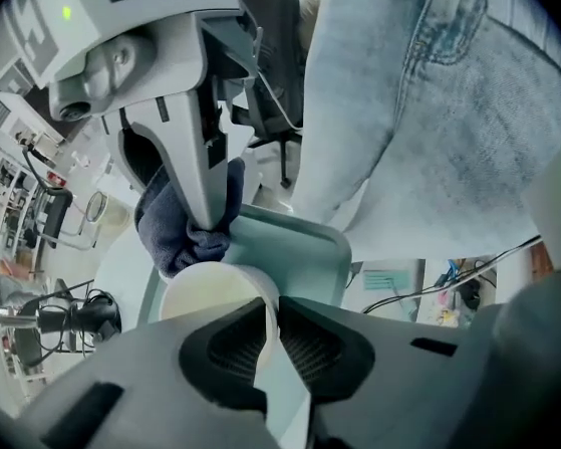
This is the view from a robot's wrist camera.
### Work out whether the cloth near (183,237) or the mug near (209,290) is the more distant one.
mug

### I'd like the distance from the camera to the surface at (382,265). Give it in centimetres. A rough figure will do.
92

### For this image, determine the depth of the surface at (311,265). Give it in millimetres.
176

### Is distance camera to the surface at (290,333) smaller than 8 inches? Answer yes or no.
yes

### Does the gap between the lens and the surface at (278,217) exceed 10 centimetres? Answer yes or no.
yes

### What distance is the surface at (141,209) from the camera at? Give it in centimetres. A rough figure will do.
8

